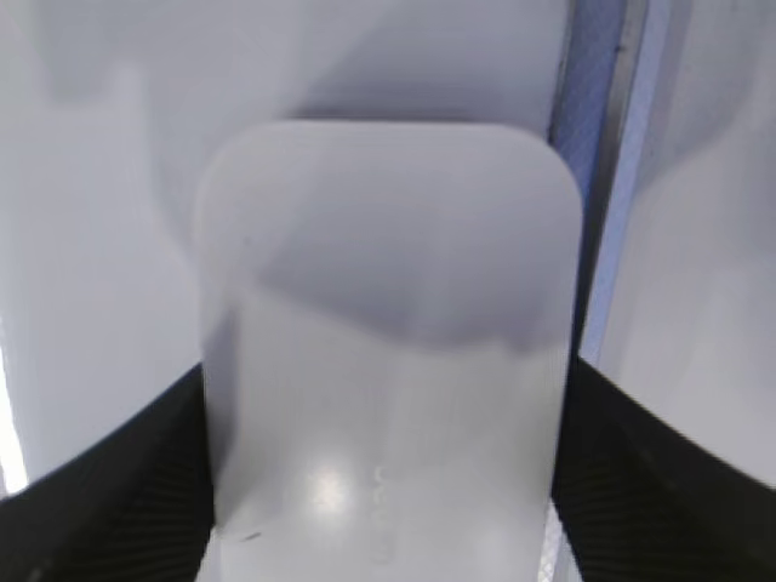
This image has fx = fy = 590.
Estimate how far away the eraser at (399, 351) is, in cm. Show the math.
Real size ≈ 5.9 cm
Endpoints: (205, 351), (568, 351)
Apparent size = 568 - 205 = 363 px
Distance from the camera = focal length · real size / apparent size = 590 · 5.9 / 363 = 9.6 cm
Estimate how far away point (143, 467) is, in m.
0.080
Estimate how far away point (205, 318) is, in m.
0.094
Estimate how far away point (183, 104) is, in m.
0.116
